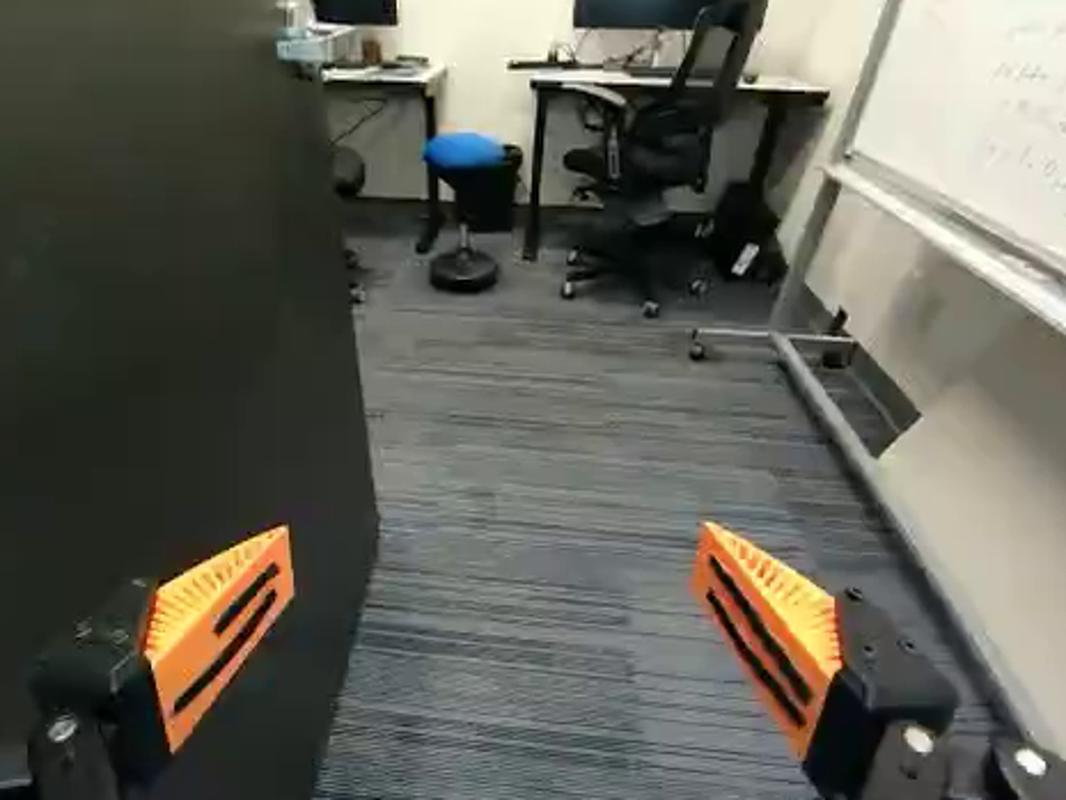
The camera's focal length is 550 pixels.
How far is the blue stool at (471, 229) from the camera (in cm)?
214.4
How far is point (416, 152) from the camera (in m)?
3.035
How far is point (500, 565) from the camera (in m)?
1.268
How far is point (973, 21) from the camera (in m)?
1.106
